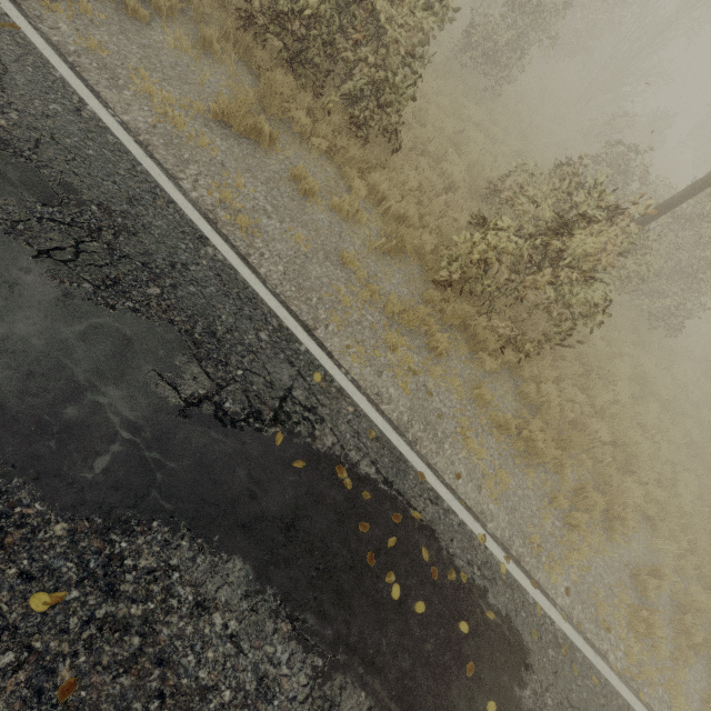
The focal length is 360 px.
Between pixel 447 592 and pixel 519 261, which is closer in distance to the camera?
pixel 447 592

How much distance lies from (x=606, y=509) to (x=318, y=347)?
663 cm

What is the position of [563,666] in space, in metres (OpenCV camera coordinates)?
(2.95, 4.39, 5.03)

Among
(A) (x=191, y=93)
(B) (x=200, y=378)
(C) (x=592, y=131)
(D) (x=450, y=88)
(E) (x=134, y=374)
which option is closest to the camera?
(E) (x=134, y=374)

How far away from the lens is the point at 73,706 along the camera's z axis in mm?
2650

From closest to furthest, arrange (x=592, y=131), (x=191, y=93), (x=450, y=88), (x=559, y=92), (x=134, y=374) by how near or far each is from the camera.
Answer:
(x=134, y=374)
(x=191, y=93)
(x=450, y=88)
(x=592, y=131)
(x=559, y=92)

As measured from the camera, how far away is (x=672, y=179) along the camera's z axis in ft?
86.8

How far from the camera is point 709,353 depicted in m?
13.6

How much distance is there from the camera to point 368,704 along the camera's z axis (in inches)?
142

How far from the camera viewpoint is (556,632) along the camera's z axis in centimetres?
521

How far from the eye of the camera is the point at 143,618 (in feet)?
9.93

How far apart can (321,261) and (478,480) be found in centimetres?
451

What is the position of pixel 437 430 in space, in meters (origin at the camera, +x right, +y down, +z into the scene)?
(1.35, 1.24, 5.86)

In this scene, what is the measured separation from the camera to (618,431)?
8141mm

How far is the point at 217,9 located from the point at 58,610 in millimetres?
10859

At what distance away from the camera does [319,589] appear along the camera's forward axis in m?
3.80

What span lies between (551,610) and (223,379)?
19.2ft

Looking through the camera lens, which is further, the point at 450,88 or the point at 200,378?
the point at 450,88

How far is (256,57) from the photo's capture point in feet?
24.1

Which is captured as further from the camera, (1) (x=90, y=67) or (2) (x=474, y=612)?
(1) (x=90, y=67)

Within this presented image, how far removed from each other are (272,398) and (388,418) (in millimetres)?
1836

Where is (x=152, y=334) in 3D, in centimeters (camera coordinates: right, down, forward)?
(-229, -23, 402)
